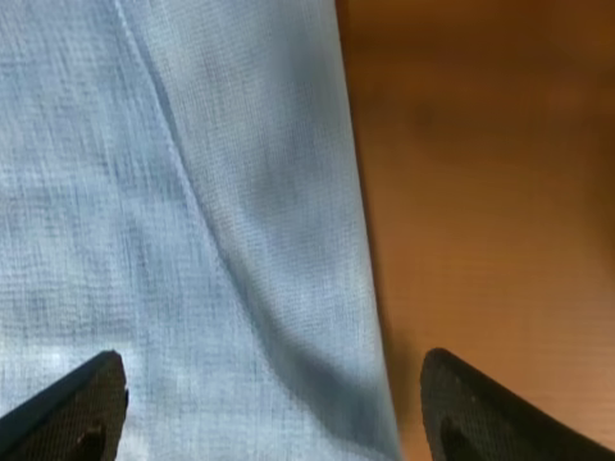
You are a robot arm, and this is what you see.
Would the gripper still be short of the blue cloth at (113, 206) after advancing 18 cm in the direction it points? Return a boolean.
false
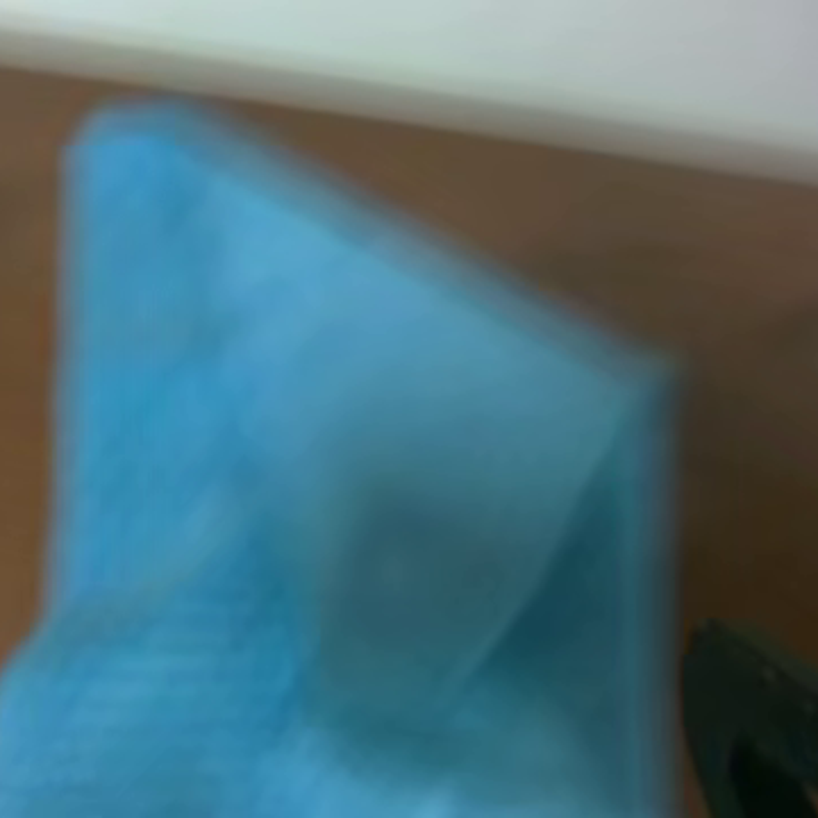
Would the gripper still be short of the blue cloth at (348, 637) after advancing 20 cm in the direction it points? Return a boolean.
false
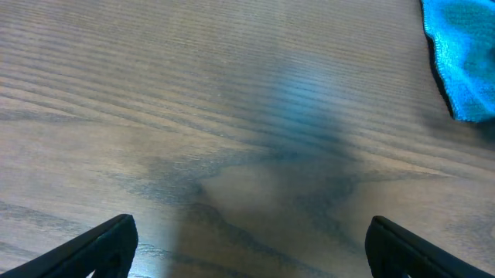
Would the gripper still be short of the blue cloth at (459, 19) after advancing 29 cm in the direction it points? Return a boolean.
false
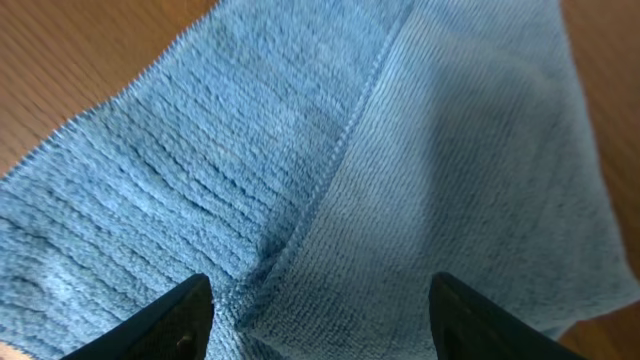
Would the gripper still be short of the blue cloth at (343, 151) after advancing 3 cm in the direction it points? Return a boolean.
true
